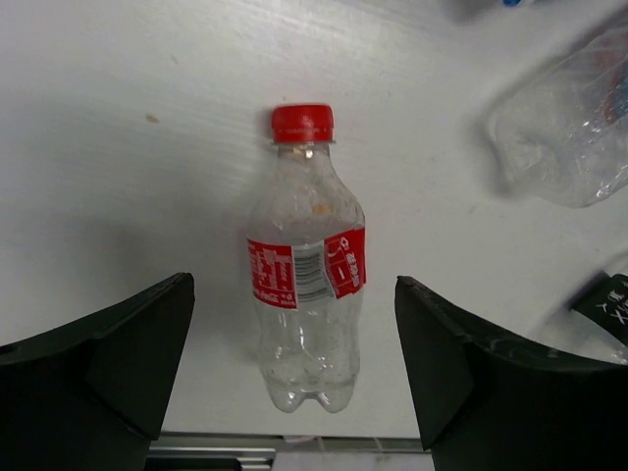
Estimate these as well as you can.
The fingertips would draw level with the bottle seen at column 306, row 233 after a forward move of 0.034 m.
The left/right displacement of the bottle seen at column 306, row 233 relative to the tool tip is 0.005 m to the right.
